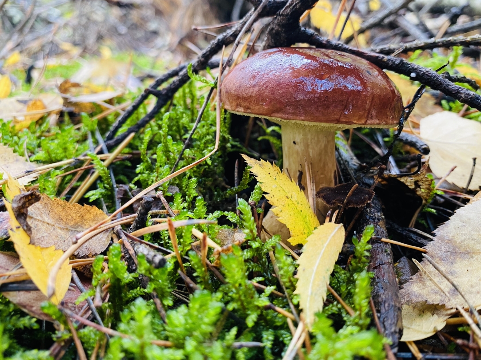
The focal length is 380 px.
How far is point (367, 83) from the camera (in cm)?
15.0
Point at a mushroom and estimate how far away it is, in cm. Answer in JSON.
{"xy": [312, 103], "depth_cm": 14.3}
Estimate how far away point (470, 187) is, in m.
0.190
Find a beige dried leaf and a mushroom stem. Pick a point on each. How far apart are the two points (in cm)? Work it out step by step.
Beige dried leaf: pixel (318, 267), depth ≈ 12.1 cm
Mushroom stem: pixel (310, 152), depth ≈ 18.6 cm
Offset in the image plane ≈ 3.8 cm
Depth offset = 18.6 − 12.1 = 6.5 cm
Distance = √(offset in the image plane² + depth offset²) = √(3.8² + 6.5²) = 7.5 cm
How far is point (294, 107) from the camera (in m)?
0.144
